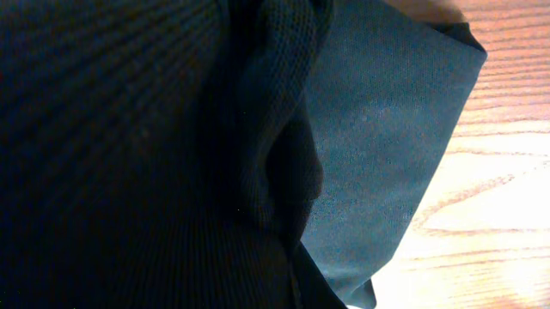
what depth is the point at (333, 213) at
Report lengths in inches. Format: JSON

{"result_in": 6.6}

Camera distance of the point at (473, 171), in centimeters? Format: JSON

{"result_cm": 18.3}

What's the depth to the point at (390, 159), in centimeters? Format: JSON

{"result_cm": 15.8}

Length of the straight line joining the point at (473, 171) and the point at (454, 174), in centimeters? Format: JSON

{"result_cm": 1.3}

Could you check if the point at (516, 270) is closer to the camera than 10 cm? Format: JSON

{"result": false}

